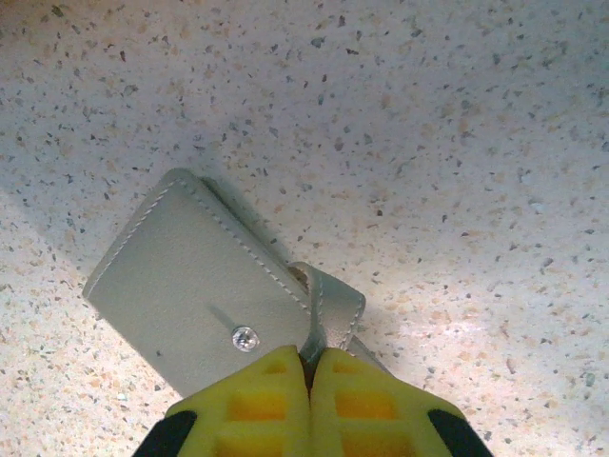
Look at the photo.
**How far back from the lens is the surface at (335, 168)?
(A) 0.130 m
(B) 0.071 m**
(A) 0.130 m

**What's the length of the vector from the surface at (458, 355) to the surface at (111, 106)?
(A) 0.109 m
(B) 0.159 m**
(B) 0.159 m

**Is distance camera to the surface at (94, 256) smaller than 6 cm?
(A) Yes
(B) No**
(B) No

